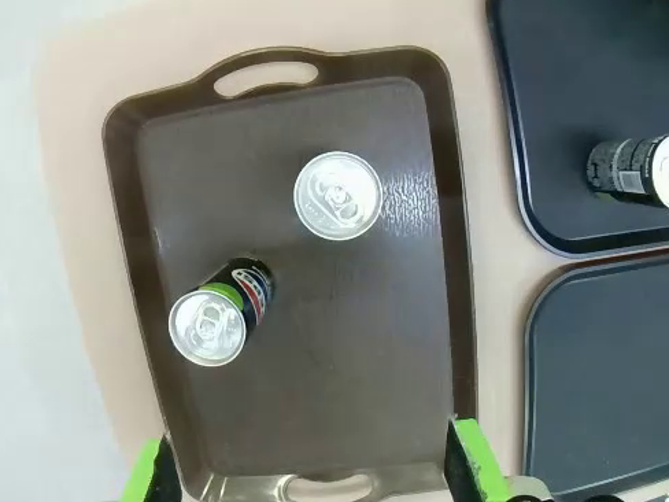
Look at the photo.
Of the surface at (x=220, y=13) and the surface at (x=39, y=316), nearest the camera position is the surface at (x=220, y=13).
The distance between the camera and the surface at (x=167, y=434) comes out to 43.2 cm.
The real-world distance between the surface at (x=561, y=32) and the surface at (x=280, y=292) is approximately 33.7 cm.
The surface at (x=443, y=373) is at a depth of 42.9 cm.
